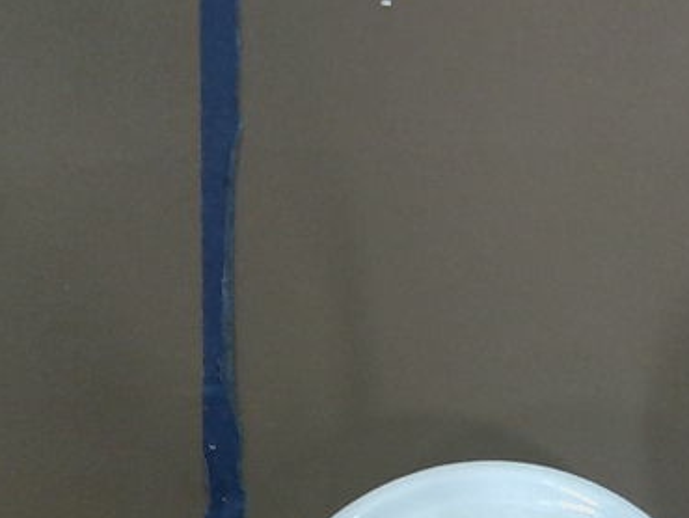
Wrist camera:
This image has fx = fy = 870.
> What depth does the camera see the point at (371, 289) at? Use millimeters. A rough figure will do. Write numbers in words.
two hundred eight millimetres
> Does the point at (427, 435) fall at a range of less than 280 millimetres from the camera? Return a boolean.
true
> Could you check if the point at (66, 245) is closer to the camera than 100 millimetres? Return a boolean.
false
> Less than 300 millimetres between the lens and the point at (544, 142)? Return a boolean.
true
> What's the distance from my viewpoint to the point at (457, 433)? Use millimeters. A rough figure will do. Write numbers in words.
two hundred one millimetres
